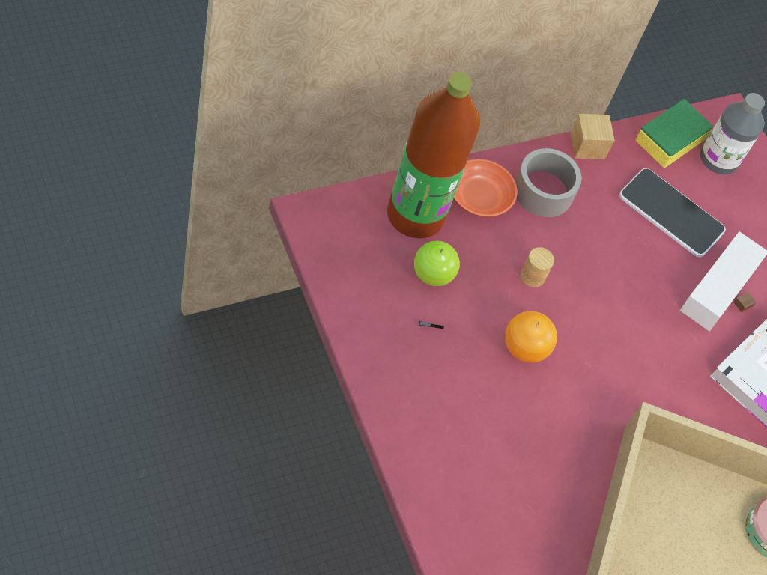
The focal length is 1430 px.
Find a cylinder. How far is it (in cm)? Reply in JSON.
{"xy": [537, 266], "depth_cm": 204.6}
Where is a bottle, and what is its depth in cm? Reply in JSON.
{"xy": [733, 135], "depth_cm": 217.6}
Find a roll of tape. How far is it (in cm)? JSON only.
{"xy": [552, 166], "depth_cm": 218.5}
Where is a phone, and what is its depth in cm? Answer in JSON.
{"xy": [672, 212], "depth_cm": 219.1}
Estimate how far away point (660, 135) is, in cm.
222.8
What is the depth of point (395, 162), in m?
2.676
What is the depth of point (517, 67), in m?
2.549
